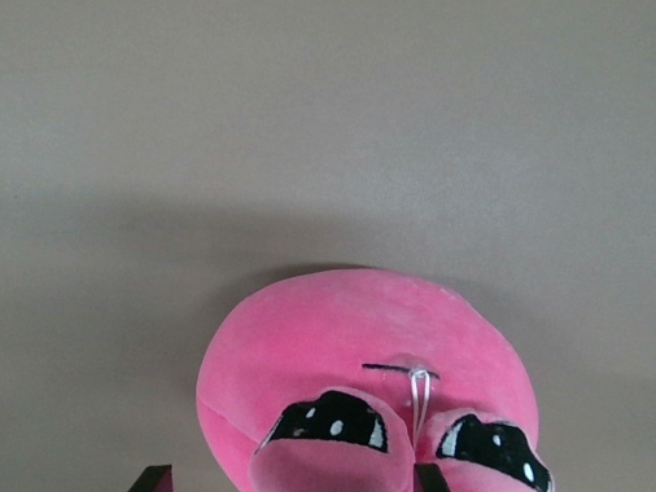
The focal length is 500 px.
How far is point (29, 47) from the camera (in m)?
0.316
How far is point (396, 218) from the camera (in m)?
0.328
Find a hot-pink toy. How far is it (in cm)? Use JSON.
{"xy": [344, 377], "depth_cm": 21.7}
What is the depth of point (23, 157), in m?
0.328
